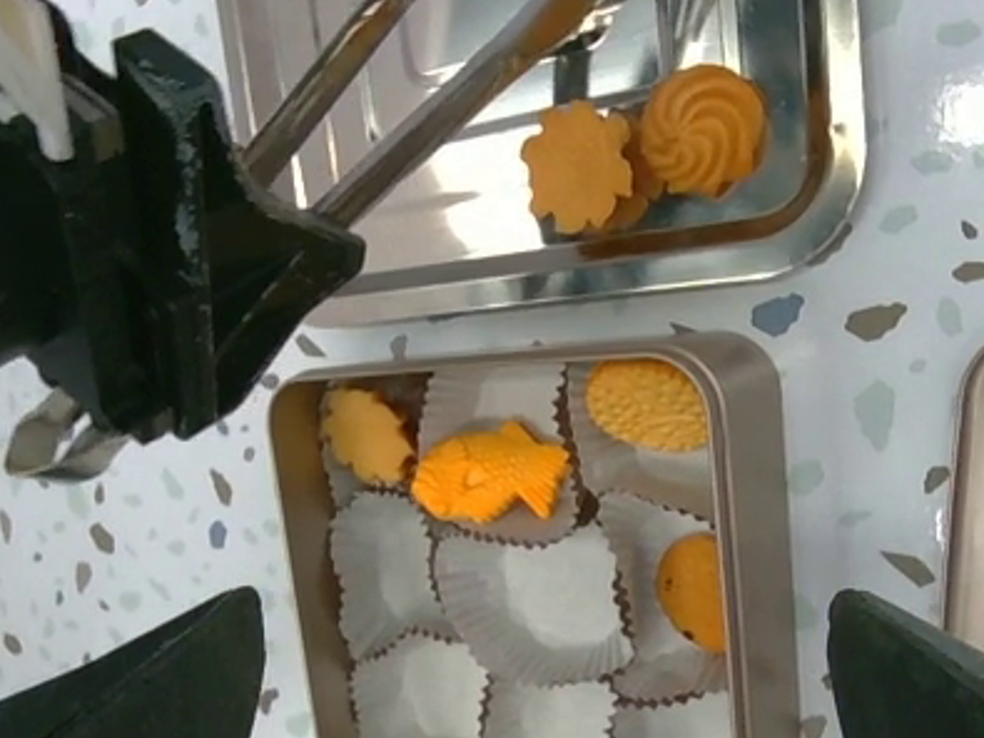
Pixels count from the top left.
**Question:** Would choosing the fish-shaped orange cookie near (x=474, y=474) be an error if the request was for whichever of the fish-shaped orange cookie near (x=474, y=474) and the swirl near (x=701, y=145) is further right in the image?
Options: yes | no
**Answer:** yes

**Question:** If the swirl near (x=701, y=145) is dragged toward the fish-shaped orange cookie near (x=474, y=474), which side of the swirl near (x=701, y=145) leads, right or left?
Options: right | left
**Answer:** left

